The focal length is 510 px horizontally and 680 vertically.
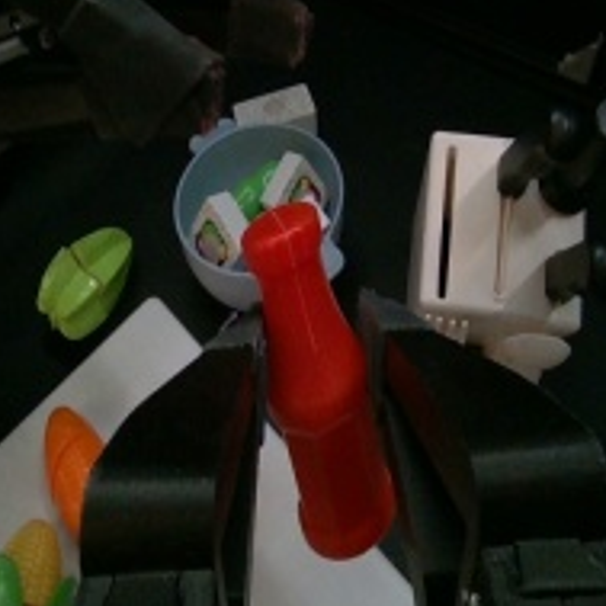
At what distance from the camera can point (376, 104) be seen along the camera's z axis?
19.05 inches

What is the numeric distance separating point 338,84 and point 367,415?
420 mm

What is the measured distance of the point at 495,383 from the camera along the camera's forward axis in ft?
0.304

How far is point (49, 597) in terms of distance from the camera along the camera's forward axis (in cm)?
25.4

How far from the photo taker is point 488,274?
0.235m

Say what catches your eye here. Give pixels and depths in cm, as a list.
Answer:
- white sheet (139,370): 34.4 cm

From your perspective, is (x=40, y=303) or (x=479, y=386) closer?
(x=479, y=386)

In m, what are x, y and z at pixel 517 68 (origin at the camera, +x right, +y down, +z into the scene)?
(0.213, -0.174, 0.491)

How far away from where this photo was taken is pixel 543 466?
7.5 centimetres

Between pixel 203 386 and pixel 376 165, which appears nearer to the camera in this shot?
pixel 203 386

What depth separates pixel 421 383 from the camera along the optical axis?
3.77 inches

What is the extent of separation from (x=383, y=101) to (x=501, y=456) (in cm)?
44.6

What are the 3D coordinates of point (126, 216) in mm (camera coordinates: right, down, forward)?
(-152, -56, 427)

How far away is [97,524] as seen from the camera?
72mm

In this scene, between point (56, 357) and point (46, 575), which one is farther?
point (56, 357)

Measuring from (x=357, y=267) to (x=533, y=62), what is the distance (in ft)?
0.863

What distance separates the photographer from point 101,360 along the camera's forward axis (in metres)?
0.350
